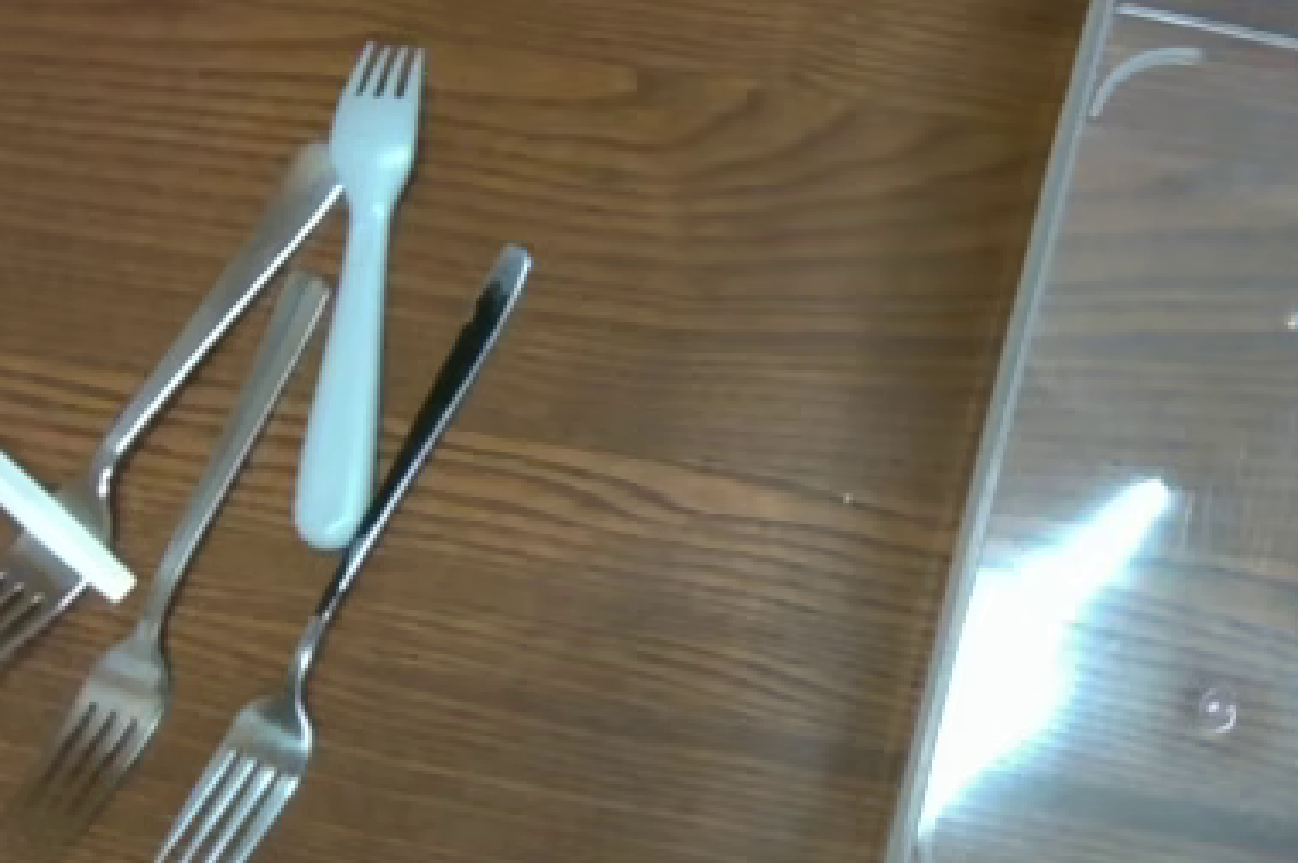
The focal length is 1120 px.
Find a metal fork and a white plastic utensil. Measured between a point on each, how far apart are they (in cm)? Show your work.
Metal fork: at (118, 707), depth ≈ 31.5 cm
White plastic utensil: at (378, 107), depth ≈ 33.2 cm
Offset in the image plane ≈ 19.1 cm
Depth offset = 33.2 − 31.5 = 1.7 cm
Straight-line distance = √(offset in the image plane² + depth offset²) = √(19.1² + 1.7²) = 19.2 cm
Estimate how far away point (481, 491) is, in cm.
32.3
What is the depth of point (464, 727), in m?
0.313
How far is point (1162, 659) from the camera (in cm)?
31.4
